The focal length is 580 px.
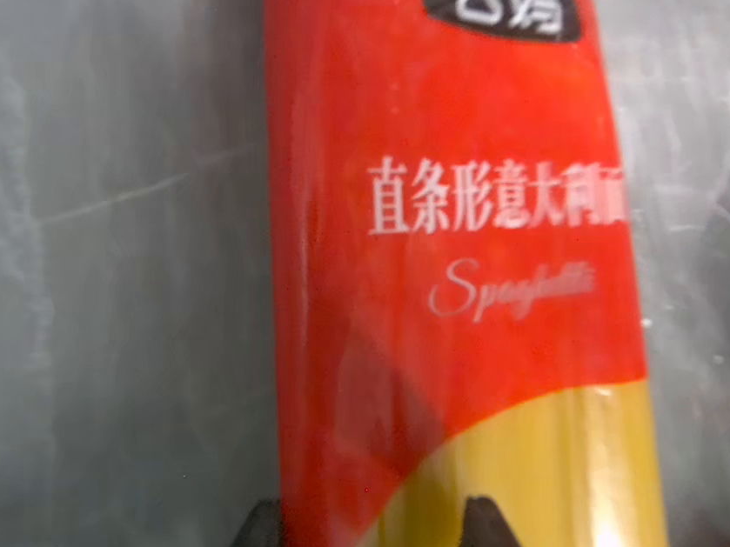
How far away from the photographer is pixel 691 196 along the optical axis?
0.19m

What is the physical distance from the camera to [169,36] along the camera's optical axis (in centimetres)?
10.6

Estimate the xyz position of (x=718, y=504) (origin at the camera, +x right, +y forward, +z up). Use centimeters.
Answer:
(11.3, 19.2, -6.8)

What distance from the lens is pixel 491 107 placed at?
101 millimetres

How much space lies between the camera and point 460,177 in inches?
3.83

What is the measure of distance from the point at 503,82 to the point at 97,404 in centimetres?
8.8

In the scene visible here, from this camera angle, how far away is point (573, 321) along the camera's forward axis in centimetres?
10.6

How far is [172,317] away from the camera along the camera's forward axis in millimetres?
108

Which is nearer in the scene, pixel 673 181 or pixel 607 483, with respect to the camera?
pixel 607 483

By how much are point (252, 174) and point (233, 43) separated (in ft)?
0.08

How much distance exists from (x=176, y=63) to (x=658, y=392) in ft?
0.52

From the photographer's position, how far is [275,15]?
0.312ft

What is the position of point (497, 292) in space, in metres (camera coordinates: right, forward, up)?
(0.023, 0.100, -0.002)

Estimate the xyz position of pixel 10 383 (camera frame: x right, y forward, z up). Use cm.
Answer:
(-5.6, 9.7, -1.5)

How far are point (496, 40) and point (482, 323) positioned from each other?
0.05 metres

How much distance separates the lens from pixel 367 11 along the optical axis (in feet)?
0.31

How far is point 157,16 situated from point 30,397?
6.5cm

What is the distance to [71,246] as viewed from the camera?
0.10 metres

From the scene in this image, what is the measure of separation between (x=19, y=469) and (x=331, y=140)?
0.226ft

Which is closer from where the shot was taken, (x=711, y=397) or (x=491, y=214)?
(x=491, y=214)

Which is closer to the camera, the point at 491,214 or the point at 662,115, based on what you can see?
the point at 491,214
